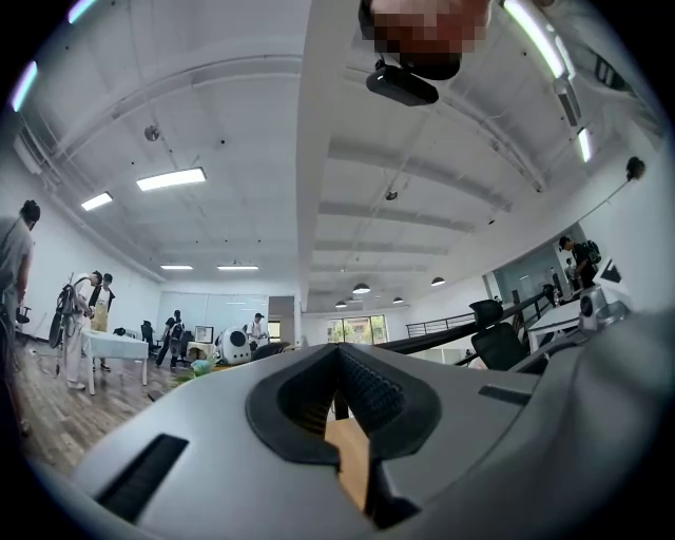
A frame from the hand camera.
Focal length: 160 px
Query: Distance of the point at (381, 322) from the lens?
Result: 7.49 m
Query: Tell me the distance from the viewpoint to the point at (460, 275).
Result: 5.52 m
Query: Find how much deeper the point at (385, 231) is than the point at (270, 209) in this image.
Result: 1.22 m
